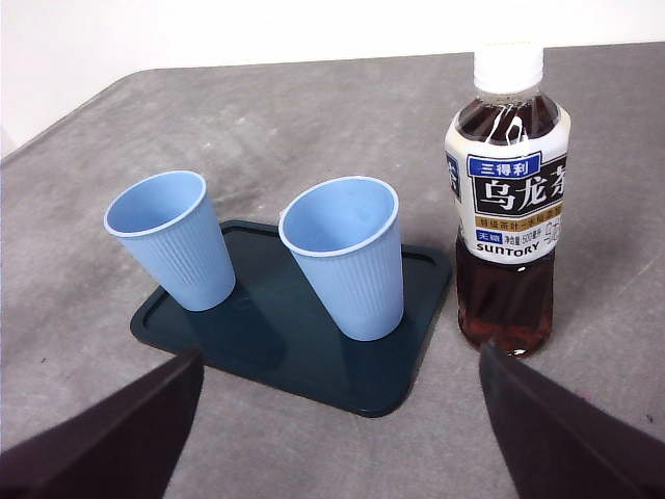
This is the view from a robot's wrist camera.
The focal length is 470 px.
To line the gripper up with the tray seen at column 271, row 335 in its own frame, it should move 0.058 m left and 0.136 m down.
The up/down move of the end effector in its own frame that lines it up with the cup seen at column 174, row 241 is 0.054 m down.
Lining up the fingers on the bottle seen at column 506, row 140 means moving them 0.077 m right and 0.040 m up.
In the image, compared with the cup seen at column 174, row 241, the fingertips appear lower.
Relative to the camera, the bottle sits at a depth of 0.219 m.
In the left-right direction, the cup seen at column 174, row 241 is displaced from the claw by 0.129 m left.
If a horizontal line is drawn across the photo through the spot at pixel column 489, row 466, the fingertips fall above it.
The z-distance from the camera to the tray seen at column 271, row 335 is 0.389 m.
